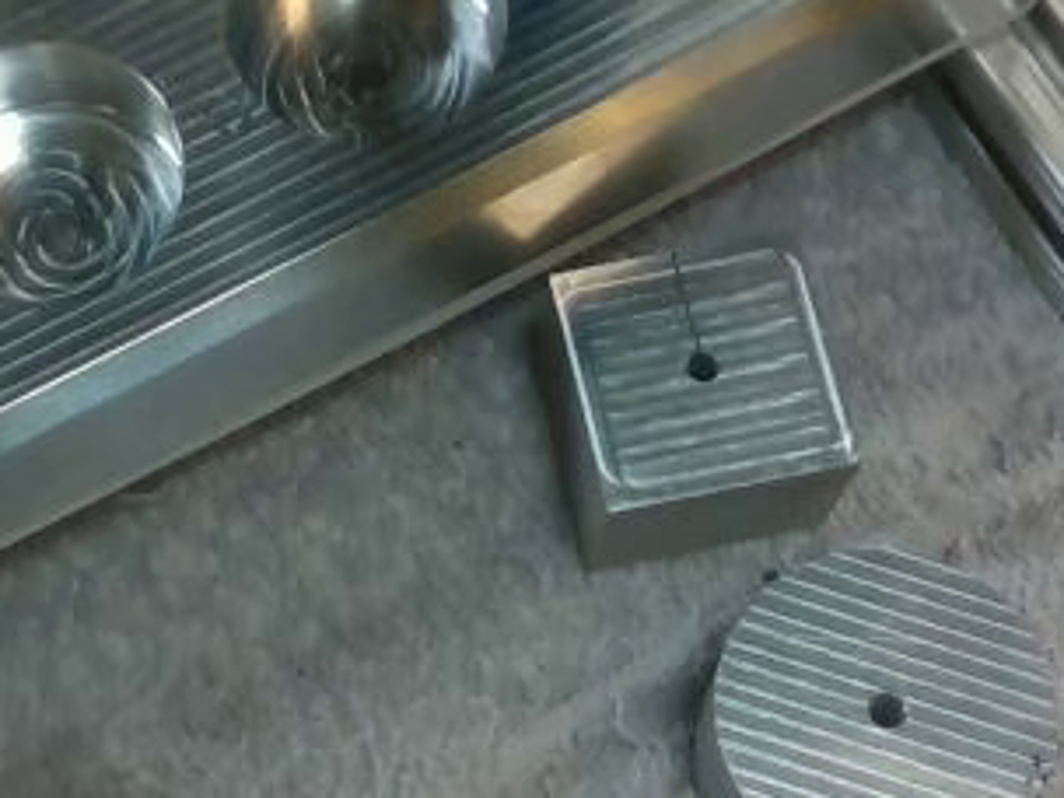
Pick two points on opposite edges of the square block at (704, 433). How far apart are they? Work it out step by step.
Real size ≈ 4.5 cm
Opposite edges: (665, 257), (729, 544)
Apparent size = √((729 - 665)² + (544 - 257)²) = 294 px
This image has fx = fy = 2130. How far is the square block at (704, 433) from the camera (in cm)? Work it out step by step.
Depth = focal length · real size / apparent size = 2130 · 4.5 / 294 = 32.6 cm
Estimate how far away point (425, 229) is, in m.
0.302
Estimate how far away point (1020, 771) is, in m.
0.301
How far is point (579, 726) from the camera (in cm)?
33.2
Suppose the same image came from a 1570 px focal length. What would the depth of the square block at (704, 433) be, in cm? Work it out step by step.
Depth = focal length · real size / apparent size = 1570 · 4.5 / 294 = 24.0 cm
